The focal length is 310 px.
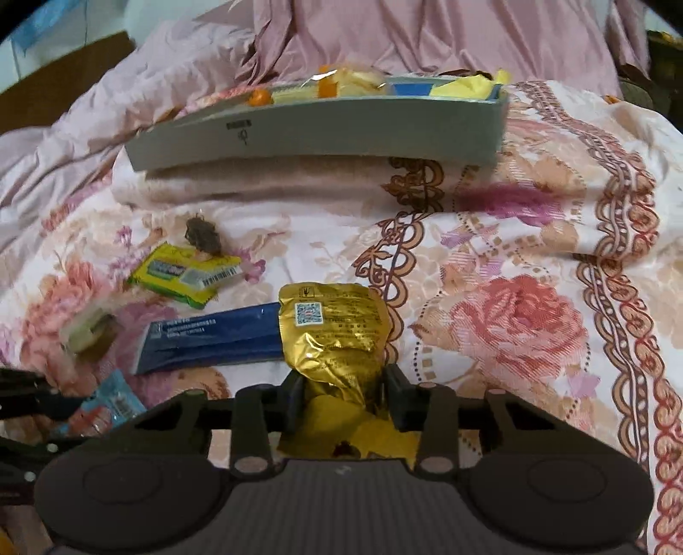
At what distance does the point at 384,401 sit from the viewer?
0.399 feet

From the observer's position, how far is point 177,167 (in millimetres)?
272

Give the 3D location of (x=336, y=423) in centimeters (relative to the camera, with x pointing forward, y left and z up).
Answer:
(11.1, 0.3, -4.7)

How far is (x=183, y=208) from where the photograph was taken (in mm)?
305

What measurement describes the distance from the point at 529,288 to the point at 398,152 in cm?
12.0

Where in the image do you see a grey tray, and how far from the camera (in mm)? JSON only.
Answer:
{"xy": [324, 127], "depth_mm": 171}

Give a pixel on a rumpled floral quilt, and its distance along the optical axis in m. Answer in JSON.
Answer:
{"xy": [533, 299], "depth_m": 0.178}

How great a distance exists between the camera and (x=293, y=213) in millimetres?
284

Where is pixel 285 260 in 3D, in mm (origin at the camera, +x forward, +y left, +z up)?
(241, 45, 28)

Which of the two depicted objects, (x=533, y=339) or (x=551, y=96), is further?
(x=551, y=96)

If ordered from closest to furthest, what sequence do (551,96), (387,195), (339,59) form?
1. (387,195)
2. (551,96)
3. (339,59)

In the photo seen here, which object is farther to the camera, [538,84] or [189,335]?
[538,84]

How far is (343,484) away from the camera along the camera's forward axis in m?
0.051

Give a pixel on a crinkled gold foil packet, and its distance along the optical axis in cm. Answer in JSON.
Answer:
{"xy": [335, 337], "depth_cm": 14.0}

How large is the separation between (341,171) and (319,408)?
18.3 centimetres

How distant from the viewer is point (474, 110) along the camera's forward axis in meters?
0.131

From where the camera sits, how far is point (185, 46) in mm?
816

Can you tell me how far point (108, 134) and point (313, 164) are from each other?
0.664 m

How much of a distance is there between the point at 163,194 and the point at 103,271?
0.356ft

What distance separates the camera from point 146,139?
23.1 cm
